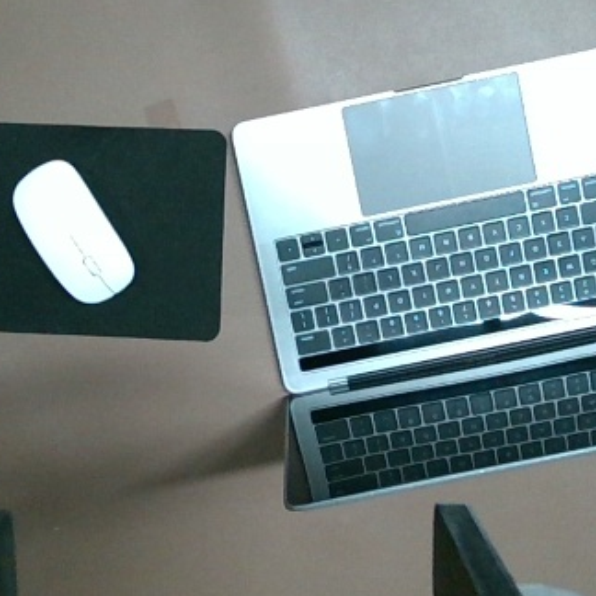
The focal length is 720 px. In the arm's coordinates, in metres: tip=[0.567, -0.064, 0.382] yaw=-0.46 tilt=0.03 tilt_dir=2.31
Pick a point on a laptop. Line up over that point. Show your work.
Laptop: at (457, 227)
Spot straight below the gripper: (273, 297)
Gap right in the image ≈ 0.139 m
Gap up in the image ≈ 0.051 m
Image right, in the arm's axes = (cos(yaw), sin(yaw)) = (cos(-0.46), sin(-0.46)) = (0.896, -0.444)
Image up, in the arm's axes = (-sin(yaw), cos(yaw)) = (0.444, 0.896)
Move = gap right × image right + gap up × image up = 0.139 × (0.896, -0.444) + 0.051 × (0.444, 0.896) = (0.147, -0.016) m
Target = tip + move = (0.567, -0.064) + (0.147, -0.016) = (0.714, -0.080) m
Length of the move = √(0.147² + (-0.016)²) = 0.148 m
Already lined up (within 0.02 m)? 0.148 ≥ 0.02, so no
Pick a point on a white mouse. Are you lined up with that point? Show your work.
White mouse: at (72, 236)
Spot straight below the gripper: (273, 297)
Gap right in the image ≈ -0.147 m
Gap up in the image ≈ 0.050 m
Image right, in the arm's axes = (cos(yaw), sin(yaw)) = (cos(-0.46), sin(-0.46)) = (0.896, -0.444)
Image up, in the arm's axes = (-sin(yaw), cos(yaw)) = (0.444, 0.896)
Move = gap right × image right + gap up × image up = -0.147 × (0.896, -0.444) + 0.050 × (0.444, 0.896) = (-0.110, 0.110) m
Target = tip + move = (0.567, -0.064) + (-0.110, 0.110) = (0.457, 0.046) m
Length of the move = √((-0.110)² + 0.110²) = 0.156 m
Lined up (within 0.02 m)? 0.156 ≥ 0.02, so no
